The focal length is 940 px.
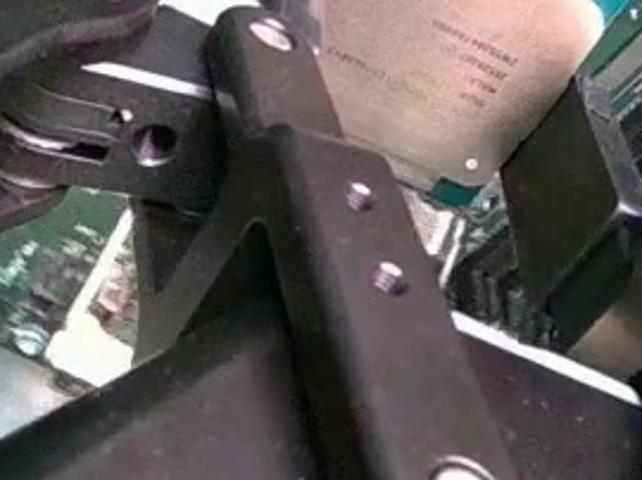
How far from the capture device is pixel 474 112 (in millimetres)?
149

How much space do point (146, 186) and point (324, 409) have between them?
4.8 centimetres

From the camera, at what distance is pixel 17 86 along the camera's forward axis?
0.093 m

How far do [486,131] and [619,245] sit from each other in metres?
0.037

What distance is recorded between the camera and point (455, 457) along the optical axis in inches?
2.61

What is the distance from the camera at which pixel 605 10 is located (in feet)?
0.462

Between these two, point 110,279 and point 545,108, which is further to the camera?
point 110,279

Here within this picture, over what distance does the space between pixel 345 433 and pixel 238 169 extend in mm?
37

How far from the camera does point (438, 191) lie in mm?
160

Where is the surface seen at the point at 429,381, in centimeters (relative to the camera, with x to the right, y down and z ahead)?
(0.8, 1.0, 7.1)

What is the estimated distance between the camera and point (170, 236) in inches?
4.40

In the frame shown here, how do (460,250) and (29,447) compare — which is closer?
(29,447)

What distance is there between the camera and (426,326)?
0.250ft

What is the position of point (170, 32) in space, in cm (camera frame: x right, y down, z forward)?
(-1.8, -2.5, 11.2)

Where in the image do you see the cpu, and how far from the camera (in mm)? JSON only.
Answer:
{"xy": [462, 36], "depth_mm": 140}

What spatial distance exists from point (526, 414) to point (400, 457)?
0.024 m

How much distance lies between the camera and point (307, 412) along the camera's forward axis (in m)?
0.073
